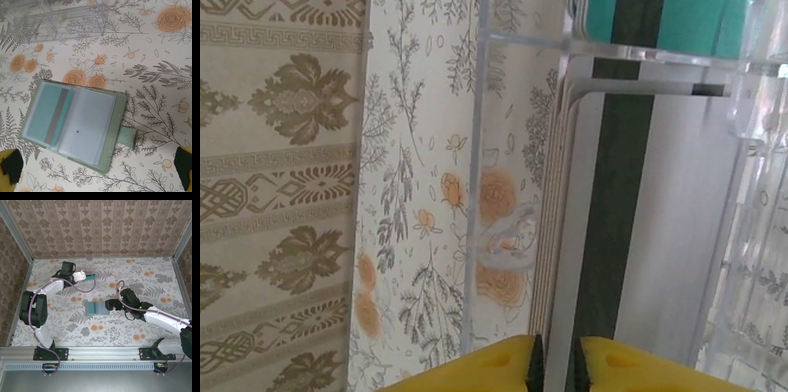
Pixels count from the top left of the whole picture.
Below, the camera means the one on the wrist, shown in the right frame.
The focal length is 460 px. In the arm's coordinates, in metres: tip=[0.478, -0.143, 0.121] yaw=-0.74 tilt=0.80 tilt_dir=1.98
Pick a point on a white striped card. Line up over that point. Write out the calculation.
White striped card: pixel (658, 247)
Where the gripper would land: (605, 331)
Offset right in the picture: about -0.003 m
Offset up in the picture: about 0.012 m
Picture right, in the arm's axes = (cos(yaw), sin(yaw)) = (cos(-0.74), sin(-0.74)) = (0.738, -0.674)
Picture up, in the arm's axes = (-sin(yaw), cos(yaw)) = (0.674, 0.738)
Move = offset right * picture right + offset up * picture up = -0.003 * (0.738, -0.674) + 0.012 * (0.674, 0.738) = (0.006, 0.011) m
Goal = tip + move = (0.478, -0.143) + (0.006, 0.011) = (0.484, -0.132) m
Distance to move = sqrt(0.006^2 + 0.011^2) = 0.013 m
Lined up before the move (within 0.02 m)? 0.013 < 0.02, so yes
